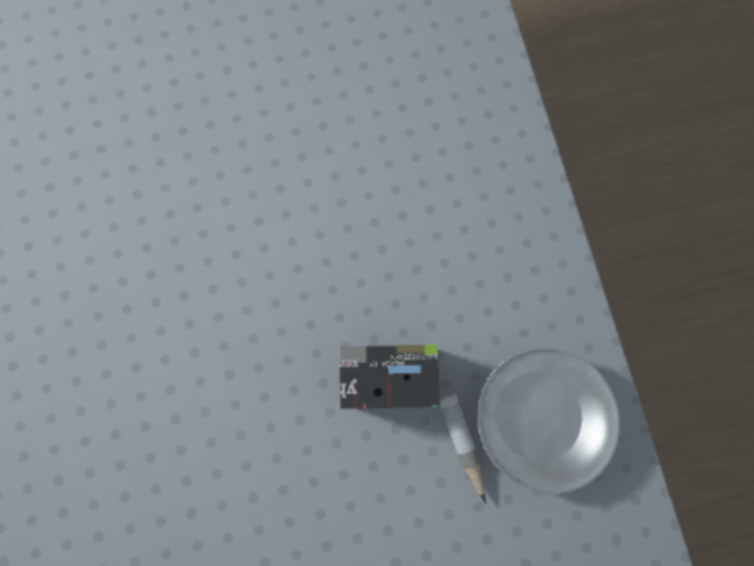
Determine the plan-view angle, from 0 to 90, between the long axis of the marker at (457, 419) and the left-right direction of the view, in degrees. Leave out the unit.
71
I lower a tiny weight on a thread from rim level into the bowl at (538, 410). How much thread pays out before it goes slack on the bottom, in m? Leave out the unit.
0.025
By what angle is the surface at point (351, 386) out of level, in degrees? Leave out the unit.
0
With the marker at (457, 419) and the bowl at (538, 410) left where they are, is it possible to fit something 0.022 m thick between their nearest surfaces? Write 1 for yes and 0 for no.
0
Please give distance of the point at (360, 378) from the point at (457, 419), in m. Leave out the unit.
0.095
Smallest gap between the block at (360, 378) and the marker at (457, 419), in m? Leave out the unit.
0.004
